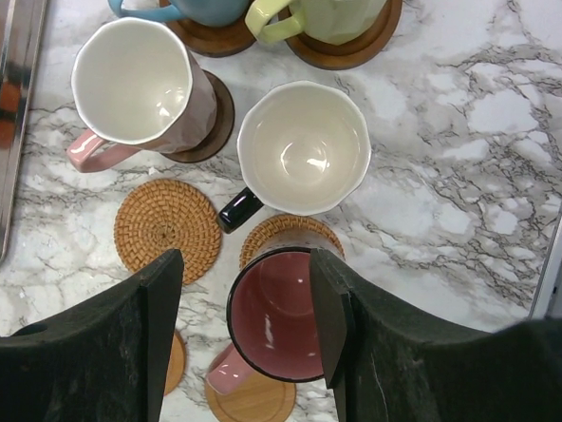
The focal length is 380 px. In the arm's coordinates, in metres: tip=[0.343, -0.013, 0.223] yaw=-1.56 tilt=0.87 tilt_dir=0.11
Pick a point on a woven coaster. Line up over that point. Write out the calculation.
Woven coaster: pixel (285, 223)
Going straight down, the gripper lands at: (277, 225)
Error right in the image ≈ 0.007 m
Error up in the image ≈ 0.001 m
Image right, in the arm's axes = (cos(yaw), sin(yaw)) = (cos(-1.56), sin(-1.56)) = (0.011, -1.000)
Image up, in the arm's axes = (-sin(yaw), cos(yaw)) = (1.000, 0.011)
Move = error right × image right + error up × image up = 0.007 × (0.011, -1.000) + 0.001 × (1.000, 0.011) = (0.001, -0.007) m
New position = tip + move = (0.343, -0.013) + (0.001, -0.007) = (0.344, -0.020) m
Distance to move = √(0.001² + (-0.007)²) = 0.007 m
Lined up to begin with (within 0.02 m)? 0.007 < 0.02, so yes
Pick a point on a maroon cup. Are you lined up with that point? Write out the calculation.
Maroon cup: pixel (280, 316)
Going straight down, the gripper lands at: (277, 225)
Error right in the image ≈ 0.003 m
Error up in the image ≈ -0.082 m
Image right, in the arm's axes = (cos(yaw), sin(yaw)) = (cos(-1.56), sin(-1.56)) = (0.011, -1.000)
Image up, in the arm's axes = (-sin(yaw), cos(yaw)) = (1.000, 0.011)
Move = error right × image right + error up × image up = 0.003 × (0.011, -1.000) + (-0.082) × (1.000, 0.011) = (-0.082, -0.004) m
New position = tip + move = (0.343, -0.013) + (-0.082, -0.004) = (0.261, -0.017) m
Distance to move = √((-0.082)² + (-0.004)²) = 0.082 m
Lined up (within 0.02 m)? 0.082 ≥ 0.02, so no
